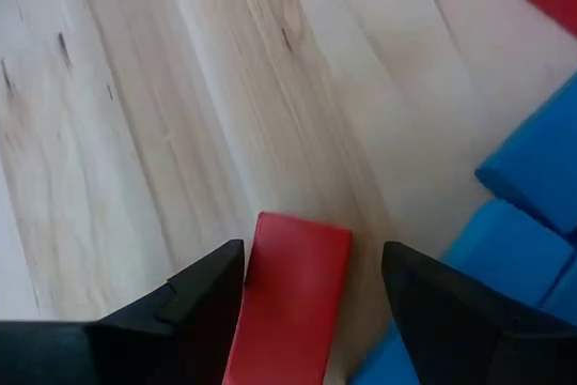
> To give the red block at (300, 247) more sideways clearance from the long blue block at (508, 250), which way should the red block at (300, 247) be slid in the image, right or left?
left
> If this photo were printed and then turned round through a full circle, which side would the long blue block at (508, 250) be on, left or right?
right
